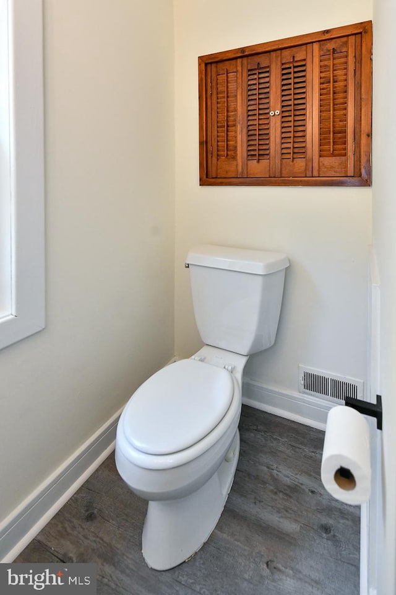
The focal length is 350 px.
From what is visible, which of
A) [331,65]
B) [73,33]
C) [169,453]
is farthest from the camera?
[331,65]

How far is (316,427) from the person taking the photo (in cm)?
176

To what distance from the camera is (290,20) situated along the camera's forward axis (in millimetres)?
1525

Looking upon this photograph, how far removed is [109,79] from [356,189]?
1.10 metres

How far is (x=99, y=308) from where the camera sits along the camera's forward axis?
4.83 ft

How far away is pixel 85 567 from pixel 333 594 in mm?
758

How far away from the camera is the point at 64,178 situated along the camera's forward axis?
1.24 metres

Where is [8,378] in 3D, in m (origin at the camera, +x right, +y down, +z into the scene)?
(-0.59, 0.25, 1.10)

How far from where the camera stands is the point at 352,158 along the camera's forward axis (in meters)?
1.49

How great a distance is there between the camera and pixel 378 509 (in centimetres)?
63

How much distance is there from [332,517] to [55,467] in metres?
1.04

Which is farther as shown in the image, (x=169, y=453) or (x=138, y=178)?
(x=138, y=178)

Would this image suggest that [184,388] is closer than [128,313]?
Yes

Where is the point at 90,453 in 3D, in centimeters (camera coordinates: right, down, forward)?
(-45, 65, 148)

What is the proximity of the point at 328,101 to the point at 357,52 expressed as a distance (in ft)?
0.64

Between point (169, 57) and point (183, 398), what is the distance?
65.2 inches

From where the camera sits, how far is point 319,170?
1555mm

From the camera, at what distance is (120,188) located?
152 centimetres

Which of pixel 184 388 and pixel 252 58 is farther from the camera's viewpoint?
pixel 252 58

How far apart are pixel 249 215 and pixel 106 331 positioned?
88 cm

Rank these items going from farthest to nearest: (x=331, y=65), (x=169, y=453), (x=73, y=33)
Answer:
(x=331, y=65), (x=73, y=33), (x=169, y=453)

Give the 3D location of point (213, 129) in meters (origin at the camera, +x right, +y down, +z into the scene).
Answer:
(0.08, -0.85, 1.78)

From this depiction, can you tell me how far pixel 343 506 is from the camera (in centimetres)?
133
